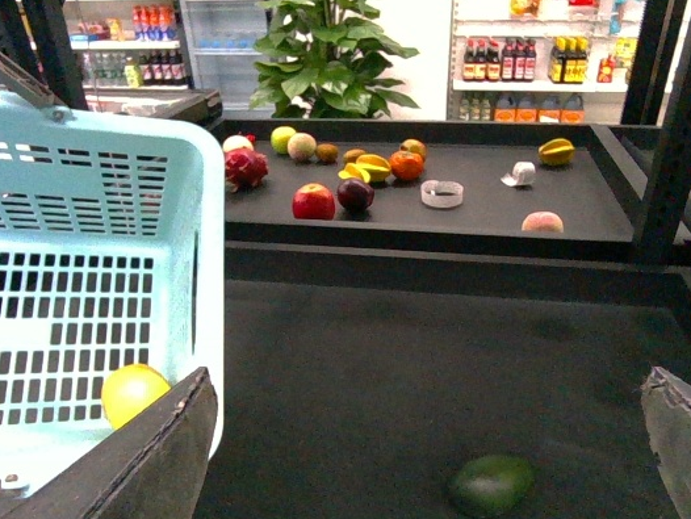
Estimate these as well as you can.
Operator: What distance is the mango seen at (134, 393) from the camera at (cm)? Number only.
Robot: 44.8
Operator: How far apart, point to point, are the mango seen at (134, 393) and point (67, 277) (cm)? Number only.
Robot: 18.2
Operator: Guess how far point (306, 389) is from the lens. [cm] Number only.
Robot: 71.5
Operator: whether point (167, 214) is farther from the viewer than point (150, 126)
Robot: yes
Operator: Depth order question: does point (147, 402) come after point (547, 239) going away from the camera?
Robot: no
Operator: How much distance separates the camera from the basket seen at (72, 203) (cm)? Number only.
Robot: 50.7
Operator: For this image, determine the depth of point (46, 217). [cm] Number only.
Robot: 52.5
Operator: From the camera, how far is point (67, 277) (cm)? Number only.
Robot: 55.8
